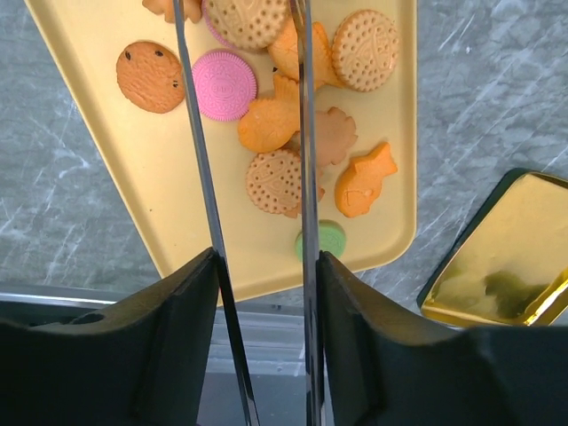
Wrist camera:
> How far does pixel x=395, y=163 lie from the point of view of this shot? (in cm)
roughly 27.7 cm
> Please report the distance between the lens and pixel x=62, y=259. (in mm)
roughly 283 mm
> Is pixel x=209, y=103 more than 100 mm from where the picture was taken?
yes
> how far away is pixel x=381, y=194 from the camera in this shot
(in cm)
roughly 29.1 cm
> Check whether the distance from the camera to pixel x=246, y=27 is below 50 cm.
yes
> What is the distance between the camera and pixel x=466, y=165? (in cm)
roughly 29.3 cm
